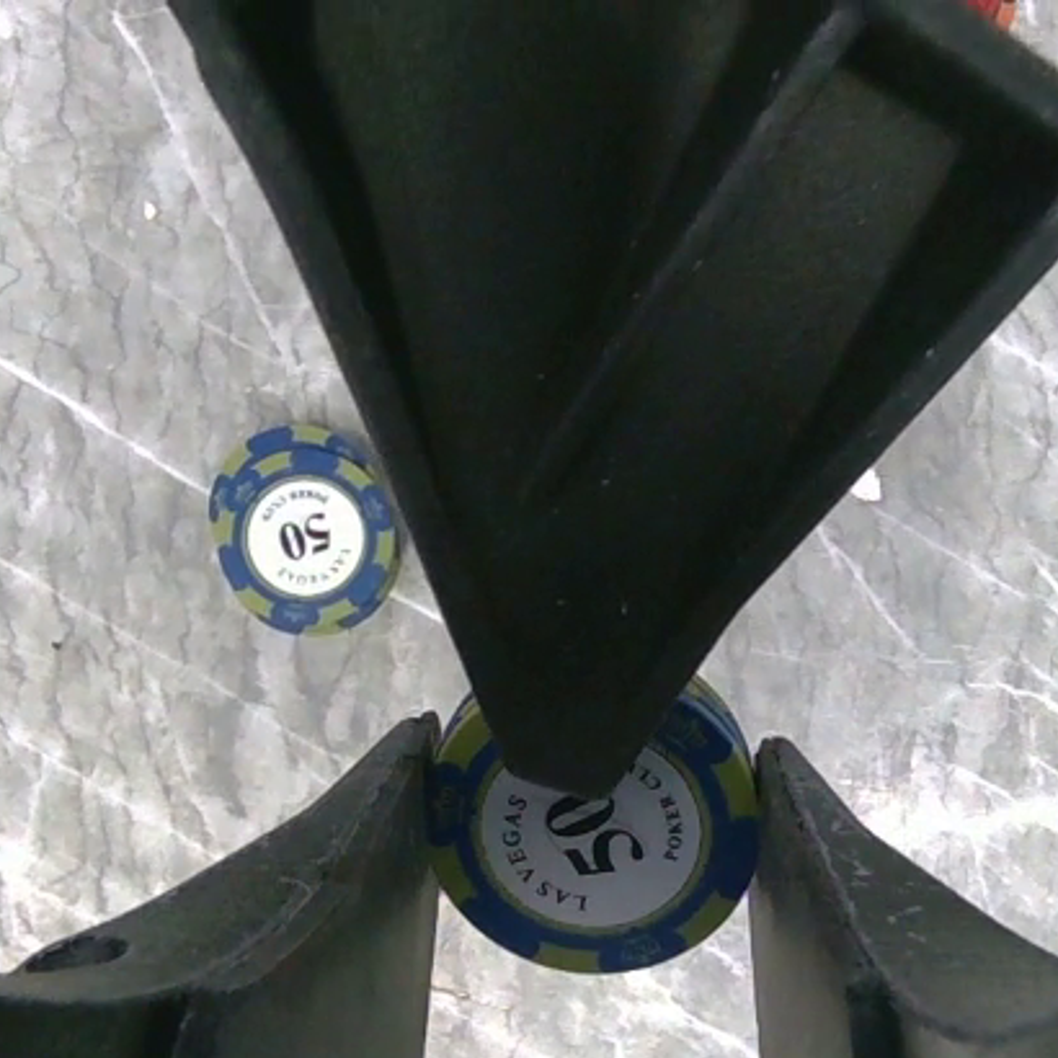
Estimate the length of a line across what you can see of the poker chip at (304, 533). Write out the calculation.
True size ≈ 4.9 cm
Edge pixels: (256, 436), (351, 625)
Apparent size = sqrt((351 - 256)^2 + (625 - 436)^2) = 212 px
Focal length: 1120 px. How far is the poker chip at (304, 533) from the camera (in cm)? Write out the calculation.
Depth = focal length * true size / apparent size = 1120 * 4.9 / 212 = 25.9 cm
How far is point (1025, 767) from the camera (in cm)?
27.4
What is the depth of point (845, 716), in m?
0.272
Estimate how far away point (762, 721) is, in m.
0.271
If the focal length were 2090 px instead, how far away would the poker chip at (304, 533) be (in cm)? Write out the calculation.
Depth = focal length * true size / apparent size = 2090 * 4.9 / 212 = 48.3 cm
